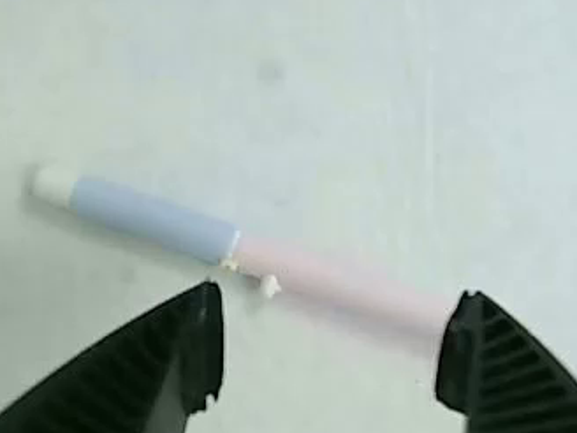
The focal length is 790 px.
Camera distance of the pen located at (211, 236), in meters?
I'd estimate 0.239 m.

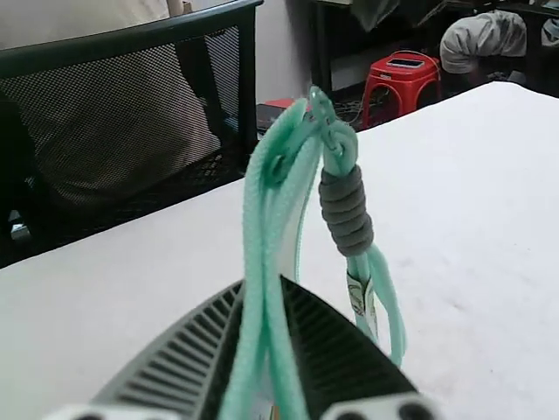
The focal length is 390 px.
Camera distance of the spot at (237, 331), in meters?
I'd estimate 0.106 m.

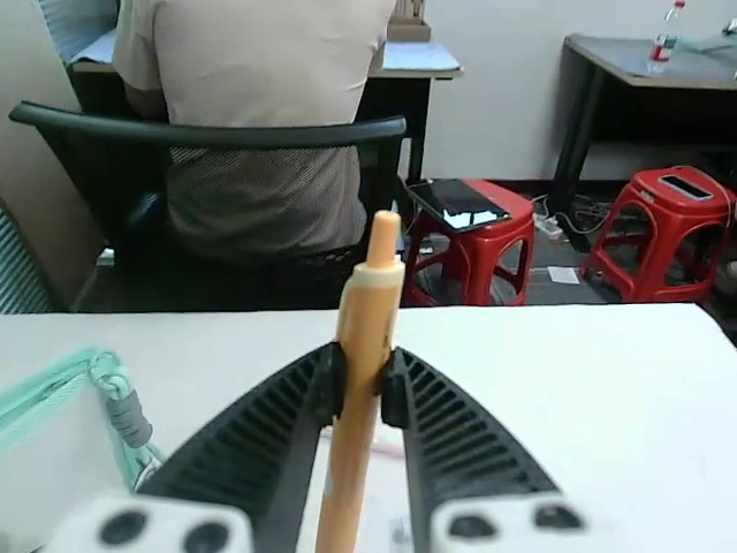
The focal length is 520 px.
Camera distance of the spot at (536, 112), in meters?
I'd estimate 2.292 m.

